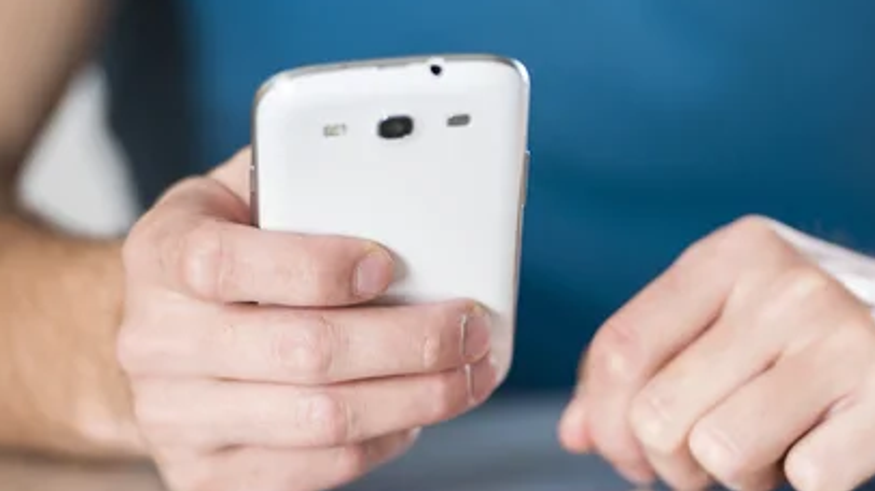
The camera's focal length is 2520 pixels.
Q1. Let me know the depth of the white smartphone.
A1. 67 cm

